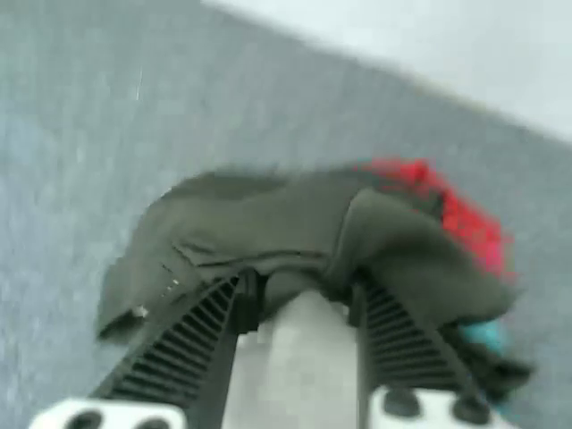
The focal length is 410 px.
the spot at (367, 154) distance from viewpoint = 11 inches.
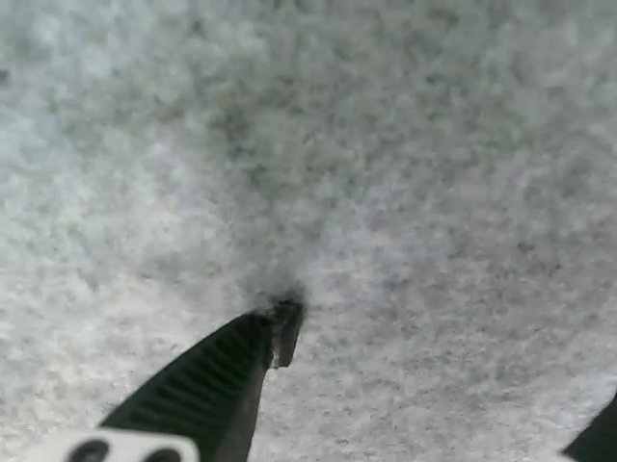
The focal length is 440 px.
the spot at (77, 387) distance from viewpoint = 6 inches.
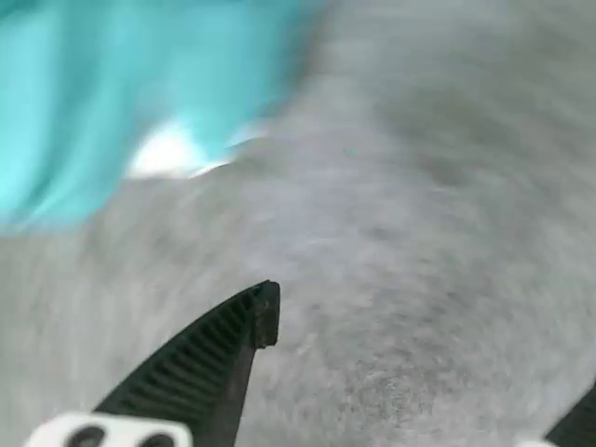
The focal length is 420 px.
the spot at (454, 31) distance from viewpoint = 7 inches.
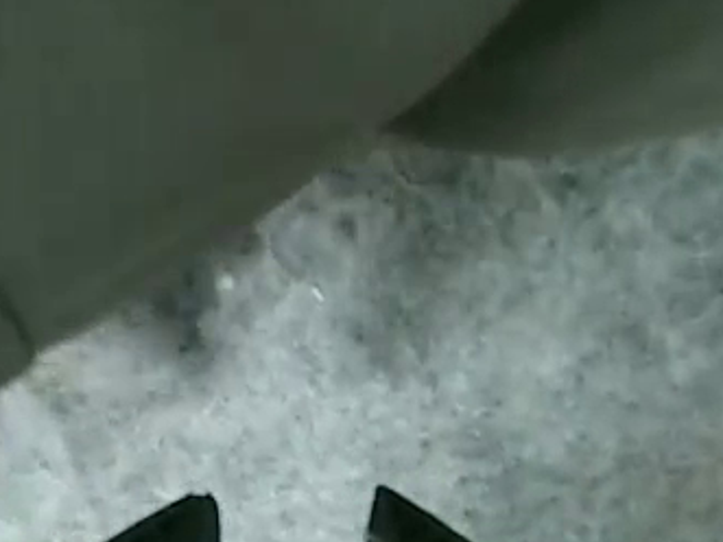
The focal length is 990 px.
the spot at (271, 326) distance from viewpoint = 5 inches.
